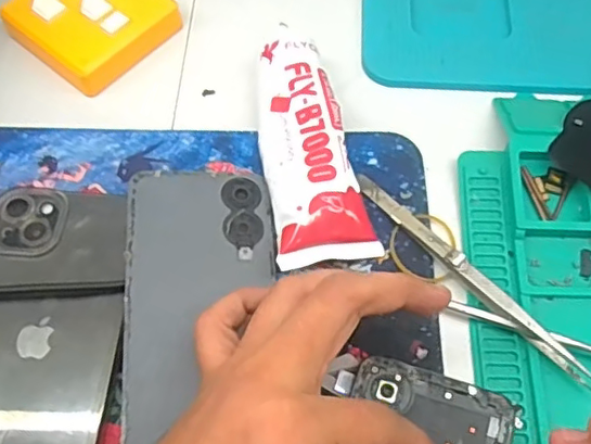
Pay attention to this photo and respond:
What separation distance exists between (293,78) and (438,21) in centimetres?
12.6

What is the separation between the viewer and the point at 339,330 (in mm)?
245

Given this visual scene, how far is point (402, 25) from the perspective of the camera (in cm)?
41.4

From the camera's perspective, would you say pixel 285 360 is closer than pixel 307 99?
Yes

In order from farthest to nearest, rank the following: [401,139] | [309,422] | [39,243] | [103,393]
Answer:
[401,139] > [39,243] > [103,393] > [309,422]

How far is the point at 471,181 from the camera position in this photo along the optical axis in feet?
1.158

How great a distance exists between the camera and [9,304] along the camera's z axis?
31.6 cm

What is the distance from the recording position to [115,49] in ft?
1.270

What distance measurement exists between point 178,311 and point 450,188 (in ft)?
0.536

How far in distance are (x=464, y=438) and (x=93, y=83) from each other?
28.2 cm

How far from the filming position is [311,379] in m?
0.241

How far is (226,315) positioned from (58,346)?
0.089 meters

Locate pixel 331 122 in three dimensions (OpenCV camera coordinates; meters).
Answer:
(0.019, -0.053, 0.339)

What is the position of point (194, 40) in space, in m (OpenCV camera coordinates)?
(-0.065, -0.117, 0.415)

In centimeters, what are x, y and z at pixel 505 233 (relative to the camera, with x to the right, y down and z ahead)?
(11.3, 0.6, 34.2)

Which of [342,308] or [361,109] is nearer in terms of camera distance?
[342,308]

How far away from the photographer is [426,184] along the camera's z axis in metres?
0.361

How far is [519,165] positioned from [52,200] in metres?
0.252

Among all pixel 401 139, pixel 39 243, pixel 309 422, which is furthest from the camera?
pixel 401 139

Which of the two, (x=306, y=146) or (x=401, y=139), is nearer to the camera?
(x=306, y=146)

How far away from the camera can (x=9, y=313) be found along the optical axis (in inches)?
12.36

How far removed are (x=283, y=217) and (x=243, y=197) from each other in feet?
0.095

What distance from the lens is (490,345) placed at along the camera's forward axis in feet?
1.039
